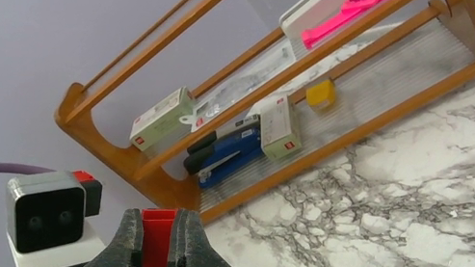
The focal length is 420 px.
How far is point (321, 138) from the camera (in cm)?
64.5
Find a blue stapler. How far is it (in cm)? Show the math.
Location: (227, 149)
Edge pixels: (191, 173), (259, 128)
Span in the image = √((259 - 191)² + (173 - 128)²) = 82 px
Real span ≈ 14.9 cm
Distance = focal length × real span / span in the image = 420 × 14.9 / 82 = 76.3 cm
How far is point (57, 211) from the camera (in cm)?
24.8
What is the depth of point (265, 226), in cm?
61.4
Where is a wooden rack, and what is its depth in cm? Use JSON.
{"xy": [435, 53], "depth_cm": 58.7}
